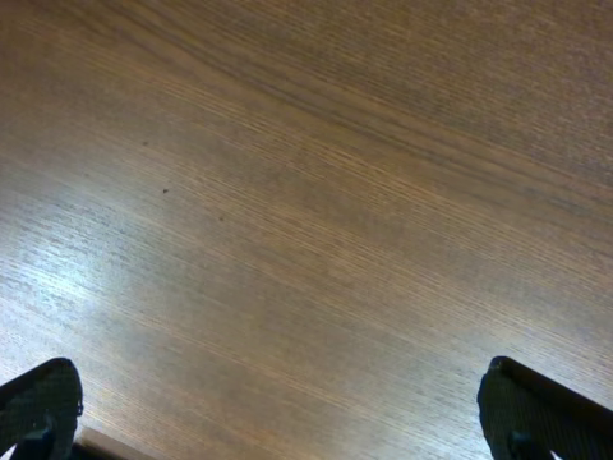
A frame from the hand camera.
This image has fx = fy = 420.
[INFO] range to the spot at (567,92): 0.225 m
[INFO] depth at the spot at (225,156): 0.258 m
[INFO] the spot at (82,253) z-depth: 0.290 m
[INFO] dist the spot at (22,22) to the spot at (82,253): 0.154 m
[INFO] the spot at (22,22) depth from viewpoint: 0.250 m
